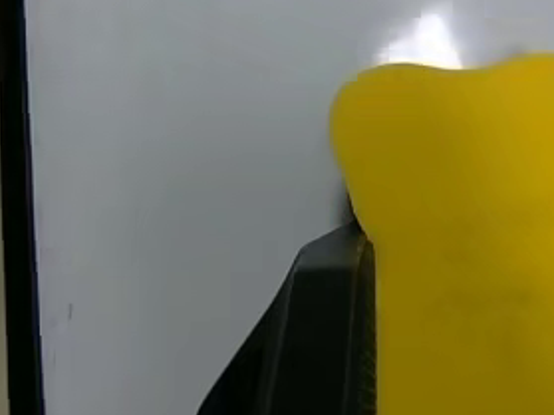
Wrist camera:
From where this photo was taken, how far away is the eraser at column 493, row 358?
Approx. 0.082 m
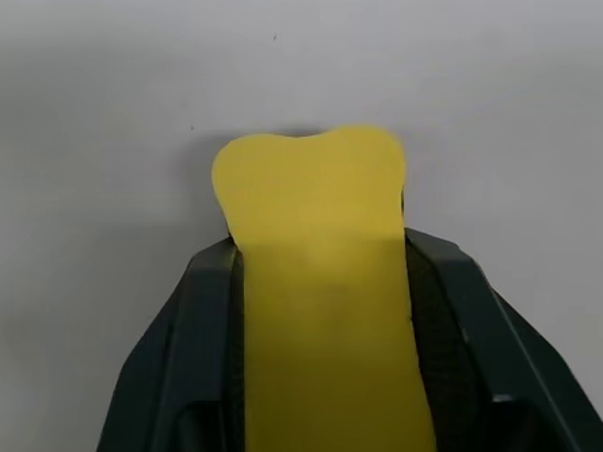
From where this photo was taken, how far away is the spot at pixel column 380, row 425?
Approx. 0.077 m
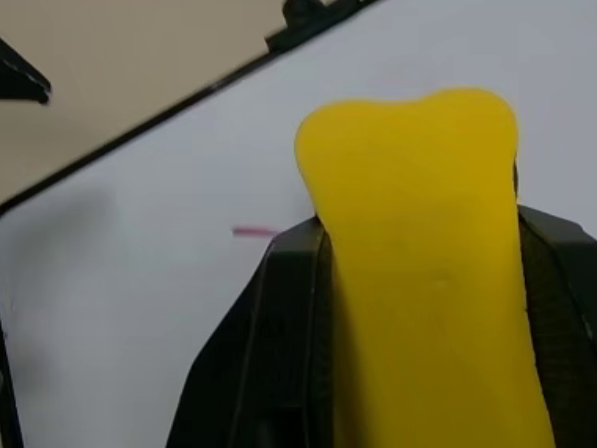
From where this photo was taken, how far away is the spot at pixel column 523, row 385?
Approx. 0.080 m
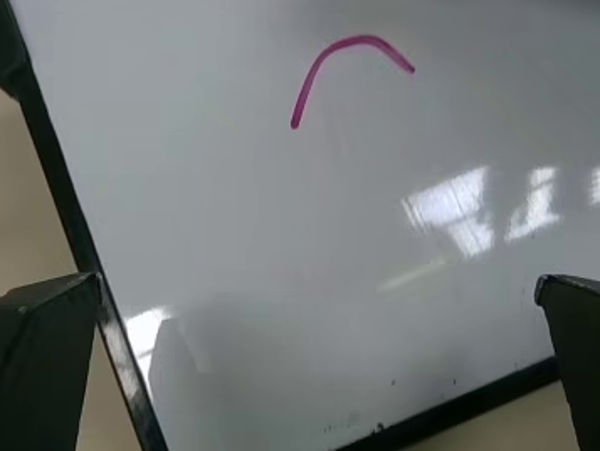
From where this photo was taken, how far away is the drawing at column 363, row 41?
Approx. 0.153 m
